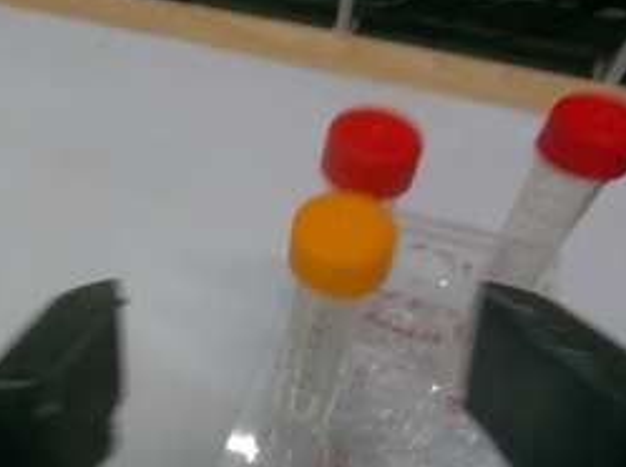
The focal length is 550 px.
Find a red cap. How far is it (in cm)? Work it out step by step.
Pixel: (373, 149)
Edge pixels: (328, 138), (415, 164)
Span in pixels = sqrt((415 - 328)^2 + (164 - 138)^2) = 91 px
Actual span ≈ 1.9 cm
Depth = focal length * actual span / span in pixels = 550 * 1.9 / 91 = 11.5 cm
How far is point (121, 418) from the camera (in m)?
0.21
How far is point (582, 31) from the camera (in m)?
1.69
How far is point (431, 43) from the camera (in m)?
1.63
